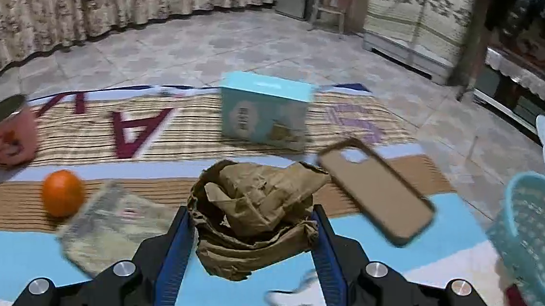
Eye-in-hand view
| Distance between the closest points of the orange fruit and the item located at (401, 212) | 261 mm |
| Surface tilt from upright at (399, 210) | 89° |
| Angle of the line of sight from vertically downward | 50° |
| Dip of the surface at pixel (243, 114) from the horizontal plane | 89° |
